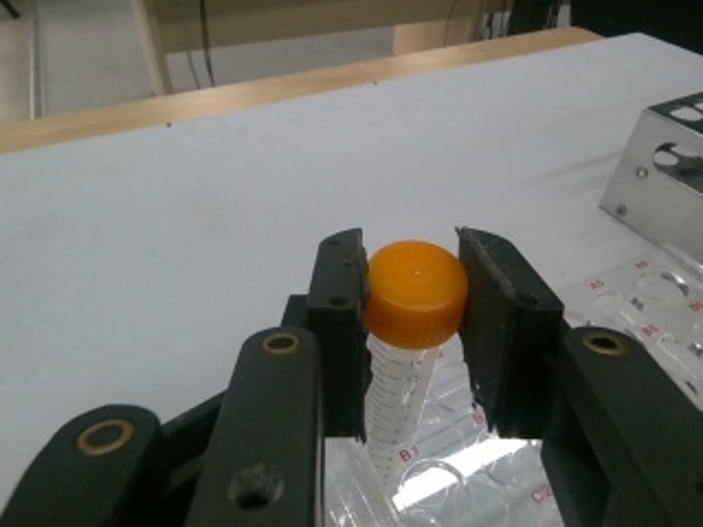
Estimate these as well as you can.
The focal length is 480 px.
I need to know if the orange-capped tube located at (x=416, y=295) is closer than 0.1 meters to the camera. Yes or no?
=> Yes
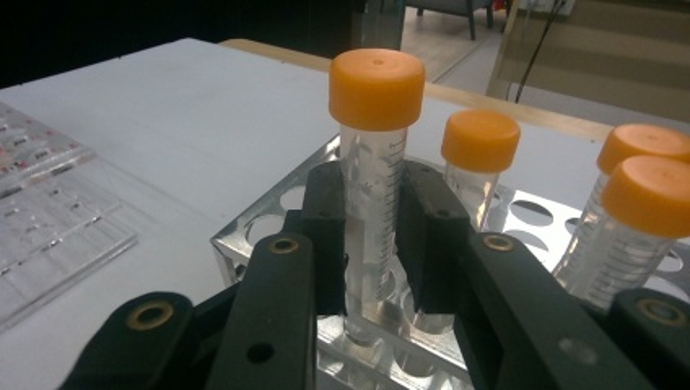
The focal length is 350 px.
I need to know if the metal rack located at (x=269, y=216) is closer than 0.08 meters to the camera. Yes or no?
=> No
